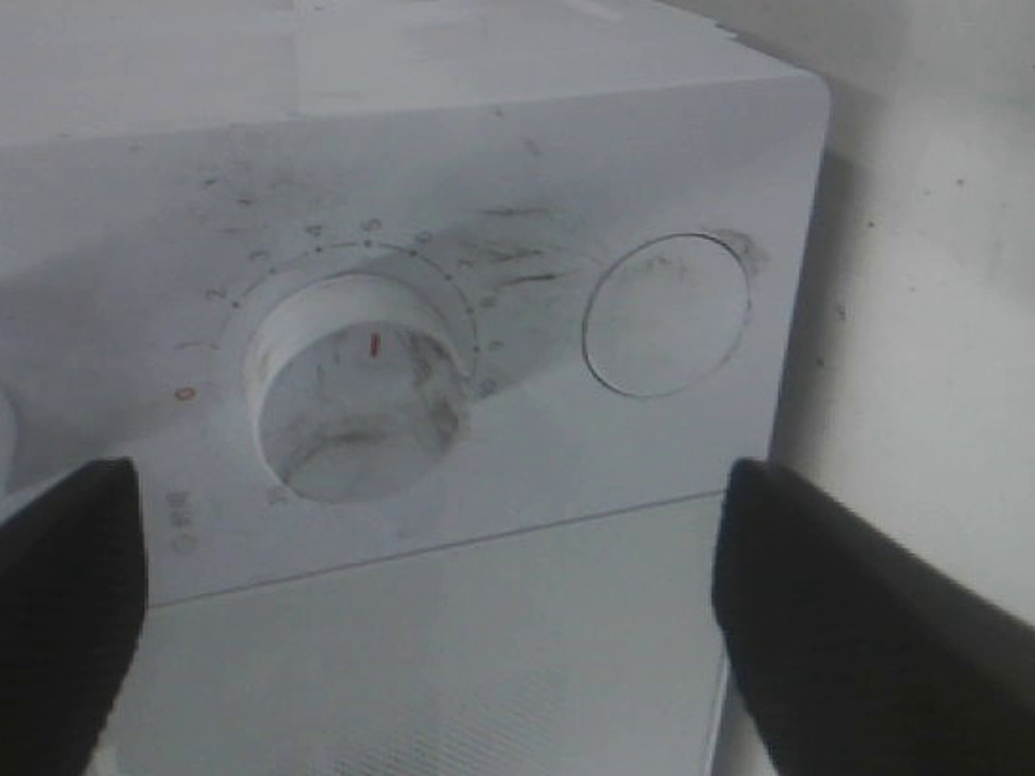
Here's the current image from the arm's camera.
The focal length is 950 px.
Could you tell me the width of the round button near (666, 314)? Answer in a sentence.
I'd say 3.5 cm.
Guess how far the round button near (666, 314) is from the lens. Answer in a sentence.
The camera is 18.4 cm from the round button near (666, 314).
